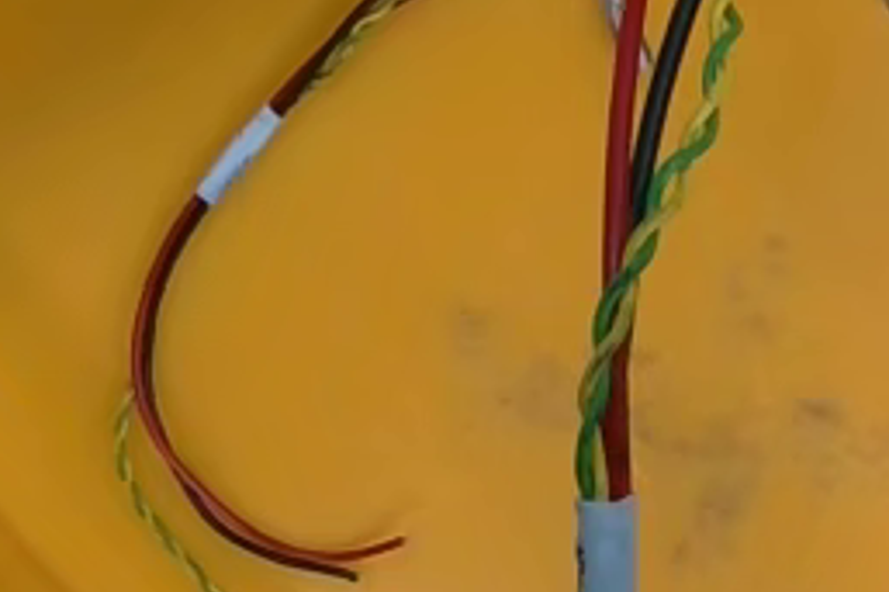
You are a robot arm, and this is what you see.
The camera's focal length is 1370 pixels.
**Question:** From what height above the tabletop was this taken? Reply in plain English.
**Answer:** The camera is 25.1 centimetres above the tabletop.

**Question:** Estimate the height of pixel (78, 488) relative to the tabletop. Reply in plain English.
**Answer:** Pixel (78, 488) is 0.0 centimetres above the tabletop.

